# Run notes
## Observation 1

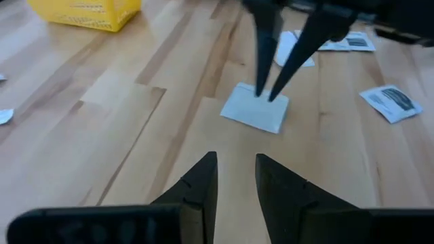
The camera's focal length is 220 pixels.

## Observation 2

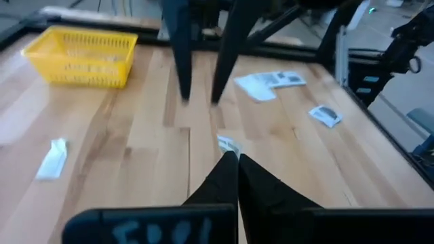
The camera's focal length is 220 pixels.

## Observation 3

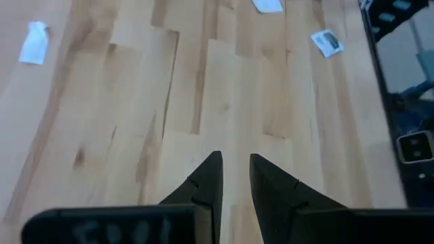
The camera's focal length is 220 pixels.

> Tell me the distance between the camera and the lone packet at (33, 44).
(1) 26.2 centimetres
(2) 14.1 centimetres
1
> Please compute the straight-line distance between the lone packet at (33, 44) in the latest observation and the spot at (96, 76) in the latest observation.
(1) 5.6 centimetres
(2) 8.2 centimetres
2
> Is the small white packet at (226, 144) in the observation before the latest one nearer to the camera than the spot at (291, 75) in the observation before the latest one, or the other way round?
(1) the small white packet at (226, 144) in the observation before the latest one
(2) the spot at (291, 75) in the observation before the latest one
1
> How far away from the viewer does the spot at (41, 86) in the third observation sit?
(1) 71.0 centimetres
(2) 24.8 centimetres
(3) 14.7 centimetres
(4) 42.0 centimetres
2
